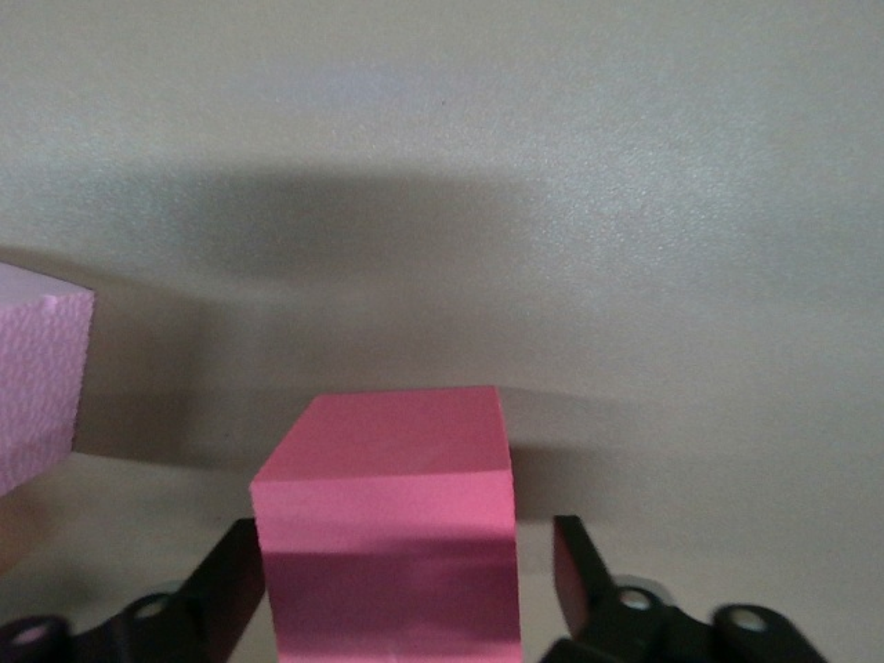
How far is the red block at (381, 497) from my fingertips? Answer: 49 mm
